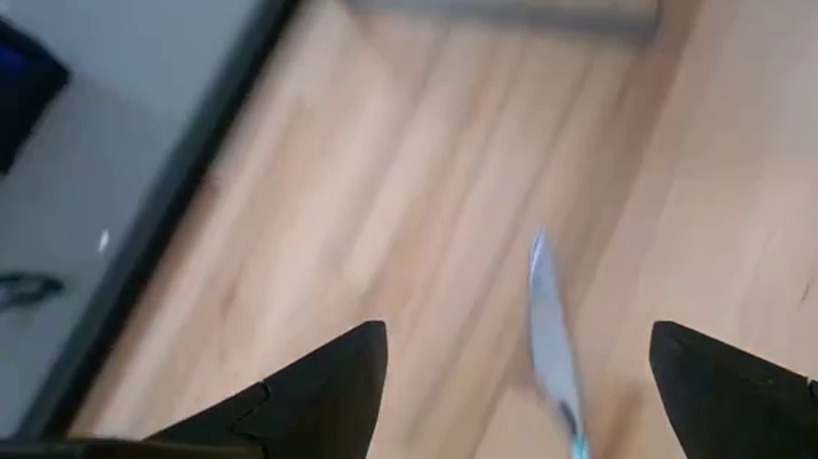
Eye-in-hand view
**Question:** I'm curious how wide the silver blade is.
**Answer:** Roughly 1.8 cm.

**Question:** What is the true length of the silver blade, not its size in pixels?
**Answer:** Around 8.5 cm long.

